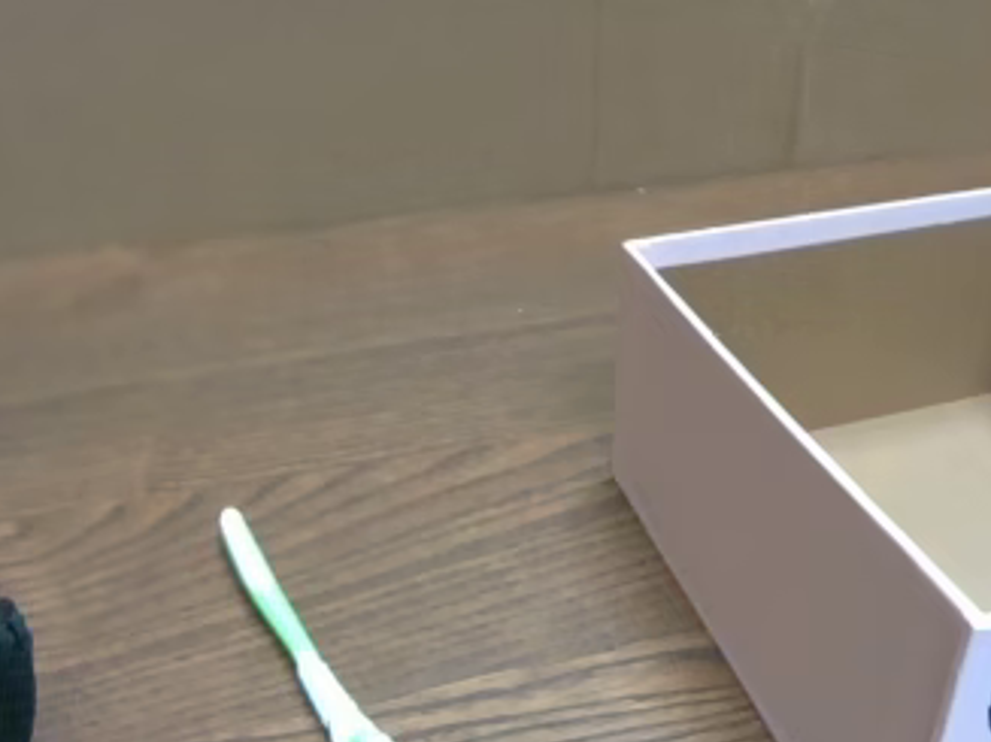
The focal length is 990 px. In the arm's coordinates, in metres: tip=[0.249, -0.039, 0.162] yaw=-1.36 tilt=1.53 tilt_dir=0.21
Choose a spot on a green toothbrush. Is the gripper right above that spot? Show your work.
Green toothbrush: pixel (316, 676)
Where the gripper would land: below the image
Error right in the image ≈ -0.062 m
Error up in the image ≈ 0.139 m
Image right, in the arm's axes = (cos(yaw), sin(yaw)) = (cos(-1.36), sin(-1.36)) = (0.209, -0.978)
Image up, in the arm's axes = (-sin(yaw), cos(yaw)) = (0.978, 0.209)
Move = error right × image right + error up × image up = -0.062 × (0.209, -0.978) + 0.139 × (0.978, 0.209) = (0.123, 0.090) m
Goal = tip + move = (0.249, -0.039) + (0.123, 0.090) = (0.372, 0.051) m
Length of the move = √(0.123² + 0.090²) = 0.152 m
Lined up (within 0.02 m)? 0.152 ≥ 0.02, so no
